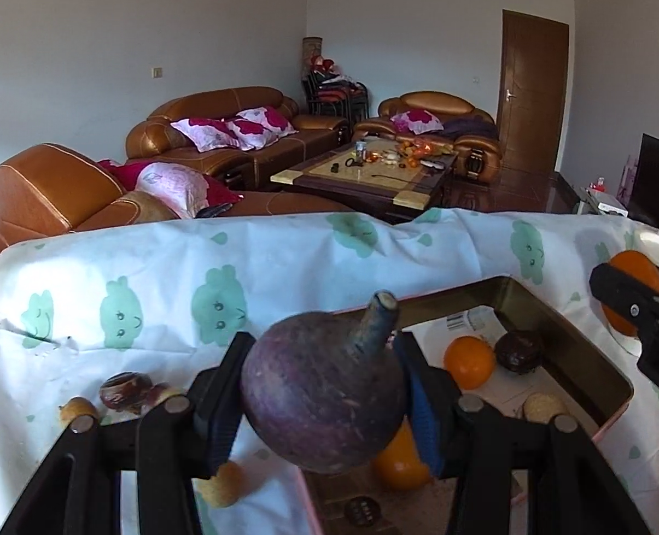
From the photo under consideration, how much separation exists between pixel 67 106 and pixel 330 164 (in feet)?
6.17

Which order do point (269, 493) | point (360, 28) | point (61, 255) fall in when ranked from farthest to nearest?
1. point (360, 28)
2. point (61, 255)
3. point (269, 493)

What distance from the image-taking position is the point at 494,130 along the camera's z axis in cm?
311.7

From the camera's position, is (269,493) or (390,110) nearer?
(269,493)

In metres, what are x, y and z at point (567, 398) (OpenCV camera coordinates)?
(0.173, 0.097, 0.184)

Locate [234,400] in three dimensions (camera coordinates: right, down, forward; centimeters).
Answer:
(-2.7, 3.8, 8.8)

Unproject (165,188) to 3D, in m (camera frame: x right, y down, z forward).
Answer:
(-0.616, -0.295, 1.130)

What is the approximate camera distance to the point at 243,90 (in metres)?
2.88

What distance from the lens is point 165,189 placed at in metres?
1.13

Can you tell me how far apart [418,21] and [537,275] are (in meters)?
4.41

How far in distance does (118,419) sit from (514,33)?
15.577 ft

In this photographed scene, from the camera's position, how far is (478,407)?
75 millimetres

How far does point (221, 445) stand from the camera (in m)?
0.07

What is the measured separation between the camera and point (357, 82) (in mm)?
3942

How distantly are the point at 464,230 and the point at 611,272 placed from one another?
0.556ft

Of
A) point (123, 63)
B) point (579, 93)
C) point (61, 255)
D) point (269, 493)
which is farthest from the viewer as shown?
point (579, 93)

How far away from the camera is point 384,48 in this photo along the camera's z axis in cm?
360.8

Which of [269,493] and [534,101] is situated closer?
[269,493]

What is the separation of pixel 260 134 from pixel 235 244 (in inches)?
99.55

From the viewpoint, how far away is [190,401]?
7.8 centimetres

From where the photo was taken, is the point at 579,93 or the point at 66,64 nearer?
the point at 66,64

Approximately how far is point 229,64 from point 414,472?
3.60 meters

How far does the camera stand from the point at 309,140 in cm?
282.0
